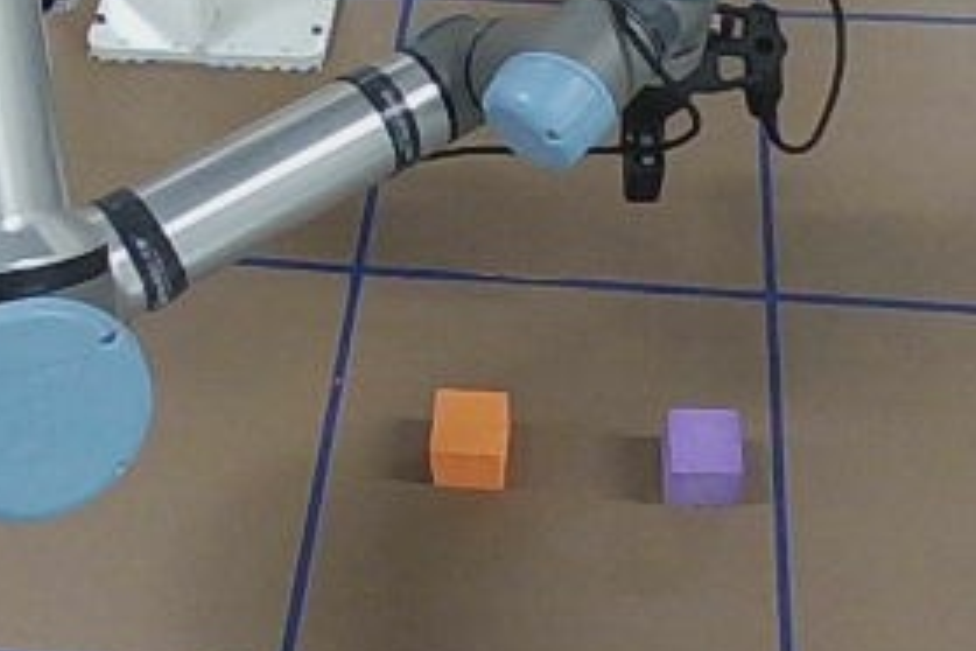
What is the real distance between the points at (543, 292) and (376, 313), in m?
0.16
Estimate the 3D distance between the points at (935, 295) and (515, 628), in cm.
51.8
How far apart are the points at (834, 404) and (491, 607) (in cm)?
36.0
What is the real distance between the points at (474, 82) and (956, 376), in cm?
57.1
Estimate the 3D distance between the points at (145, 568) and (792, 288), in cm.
63.9
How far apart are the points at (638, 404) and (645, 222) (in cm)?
21.2
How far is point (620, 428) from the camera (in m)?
1.15
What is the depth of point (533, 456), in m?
1.13
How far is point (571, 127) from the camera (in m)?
0.80
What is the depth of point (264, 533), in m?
1.09
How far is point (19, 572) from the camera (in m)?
1.07
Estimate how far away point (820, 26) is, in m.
1.45
